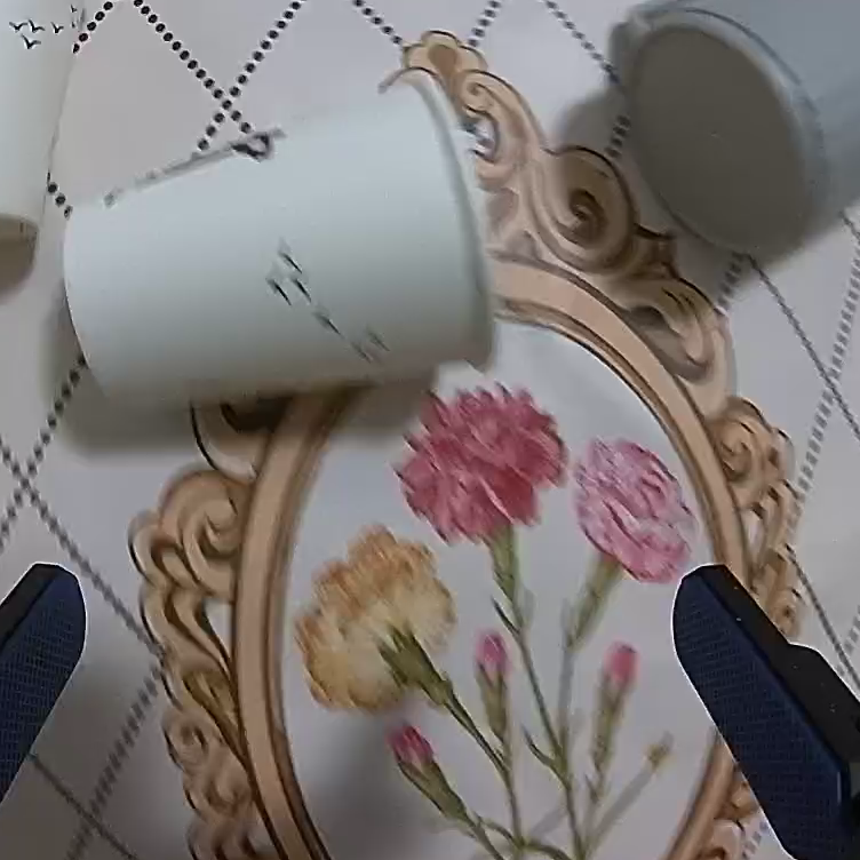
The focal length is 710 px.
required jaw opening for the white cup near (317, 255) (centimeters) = 5.6
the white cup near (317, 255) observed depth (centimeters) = 13.8
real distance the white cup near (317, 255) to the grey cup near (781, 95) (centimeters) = 12.4
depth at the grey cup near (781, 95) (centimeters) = 14.8
